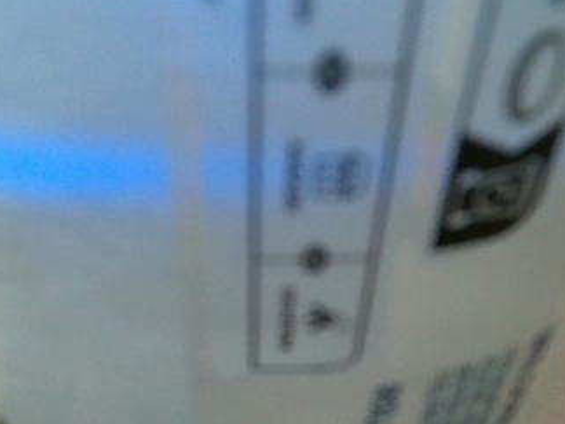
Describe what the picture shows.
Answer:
It is a blurry close-up of a pale surface with sideways dark print, including a thin outlined panel of small icons, and a blue band of light across the left.
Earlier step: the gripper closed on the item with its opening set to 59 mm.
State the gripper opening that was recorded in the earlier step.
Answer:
The gripper opening was 59 mm.
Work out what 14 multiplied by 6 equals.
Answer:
14 multiplied by 6 equals 84.
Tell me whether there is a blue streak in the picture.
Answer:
Yes, there is a bright blue streak on the left side.
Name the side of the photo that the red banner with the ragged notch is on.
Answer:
The banner is black, not red, and it's on the right.
Give the depth of the point at (21, 409) relative to the camera. Report lengths in cm. Digits only.
Answer:
6.4
